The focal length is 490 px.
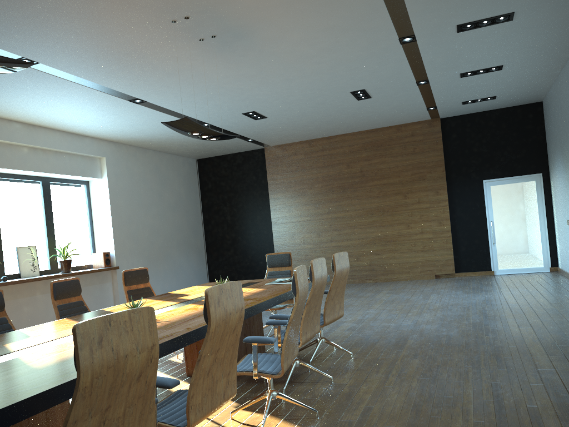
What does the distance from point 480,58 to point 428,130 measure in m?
4.12

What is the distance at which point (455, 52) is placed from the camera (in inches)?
276

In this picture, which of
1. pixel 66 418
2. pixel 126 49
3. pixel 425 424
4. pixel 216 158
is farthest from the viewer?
pixel 216 158

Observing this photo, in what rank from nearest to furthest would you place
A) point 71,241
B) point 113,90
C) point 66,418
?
point 66,418, point 113,90, point 71,241

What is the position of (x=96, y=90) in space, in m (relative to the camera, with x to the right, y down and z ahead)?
(-2.73, -2.11, 7.15)

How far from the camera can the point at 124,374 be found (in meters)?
1.93

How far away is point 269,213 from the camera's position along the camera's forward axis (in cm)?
1305

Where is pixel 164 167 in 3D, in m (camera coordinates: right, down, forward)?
(-3.00, -1.71, 12.28)

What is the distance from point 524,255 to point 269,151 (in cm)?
660

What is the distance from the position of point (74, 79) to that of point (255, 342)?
16.6 ft

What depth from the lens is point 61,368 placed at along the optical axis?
98.3 inches

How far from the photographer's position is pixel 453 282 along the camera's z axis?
10.6 meters

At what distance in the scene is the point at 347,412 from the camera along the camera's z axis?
144 inches

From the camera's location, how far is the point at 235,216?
13415mm

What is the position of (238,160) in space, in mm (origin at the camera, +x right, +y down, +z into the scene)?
(-1255, -2036, 13318)

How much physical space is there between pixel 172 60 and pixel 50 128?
3.95m

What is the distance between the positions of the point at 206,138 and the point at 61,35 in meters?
1.86

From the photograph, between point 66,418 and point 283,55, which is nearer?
point 66,418

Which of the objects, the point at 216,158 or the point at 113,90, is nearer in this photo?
the point at 113,90

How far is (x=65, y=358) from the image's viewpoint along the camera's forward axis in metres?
2.72

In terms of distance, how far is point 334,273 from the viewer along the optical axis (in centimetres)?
503

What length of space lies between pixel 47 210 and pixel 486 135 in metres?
9.41

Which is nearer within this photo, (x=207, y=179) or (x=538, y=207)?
(x=538, y=207)
